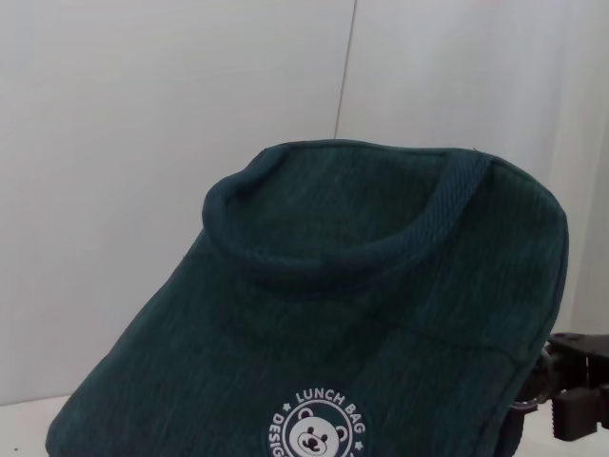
the spot at column 506, row 108 depth (from camera) ... 96.4 cm
real distance the spot at column 161, row 200 to the spot at column 506, row 108 ... 68.9 cm
farther of the spot at column 171, row 248 and the spot at column 588, row 132 ... the spot at column 588, row 132
measured depth of the spot at column 19, row 347 ... 41.2 cm
depth of the spot at column 387, row 38 ... 68.7 cm
distance camera to the spot at column 161, row 200 ... 48.1 cm
the spot at column 63, row 113 depth (from camera) ... 40.9 cm
straight-line distance the spot at column 63, row 113 to the spot at column 588, row 132 ... 124.4 cm
